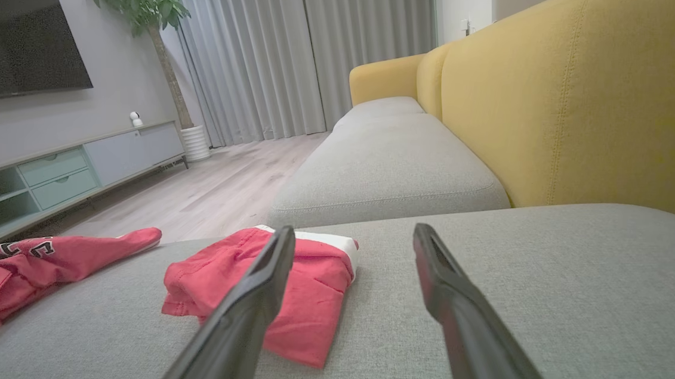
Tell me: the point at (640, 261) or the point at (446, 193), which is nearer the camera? The point at (640, 261).
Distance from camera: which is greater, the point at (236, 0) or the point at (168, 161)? The point at (236, 0).
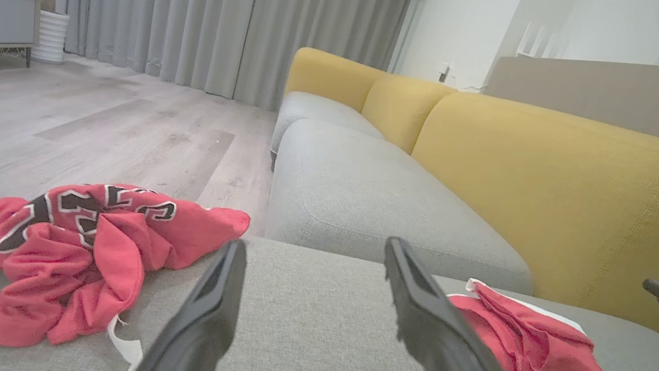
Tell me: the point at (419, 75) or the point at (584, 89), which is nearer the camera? The point at (584, 89).
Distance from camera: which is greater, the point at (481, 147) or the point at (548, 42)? The point at (548, 42).
